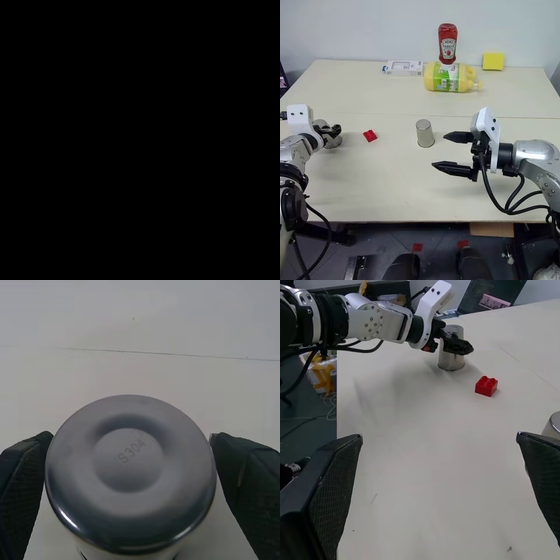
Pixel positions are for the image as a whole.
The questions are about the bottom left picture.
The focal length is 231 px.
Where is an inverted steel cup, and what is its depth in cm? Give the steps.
Pixel: (130, 472)
Endpoints: (45, 477), (216, 477)
Apparent size = 216 - 45 = 171 px
True size ≈ 5.2 cm
Distance from the camera = focal length × true size / apparent size = 231 × 5.2 / 171 = 7.0 cm
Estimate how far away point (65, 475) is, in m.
0.066
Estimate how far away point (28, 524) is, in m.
0.071
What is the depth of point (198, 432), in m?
0.075
